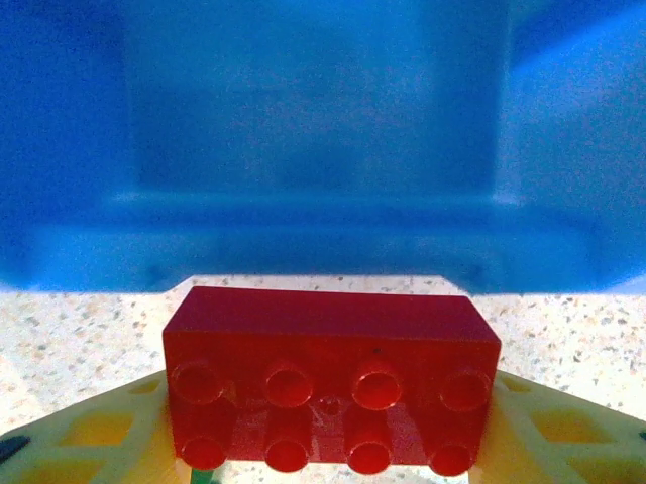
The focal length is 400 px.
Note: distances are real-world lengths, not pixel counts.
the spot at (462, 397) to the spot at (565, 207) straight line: 10cm
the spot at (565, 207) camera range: 14cm
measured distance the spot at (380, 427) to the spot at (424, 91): 10cm
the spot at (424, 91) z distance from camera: 13cm
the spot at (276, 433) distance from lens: 8cm
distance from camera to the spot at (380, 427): 8cm
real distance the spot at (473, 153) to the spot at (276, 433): 11cm
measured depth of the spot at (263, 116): 13cm
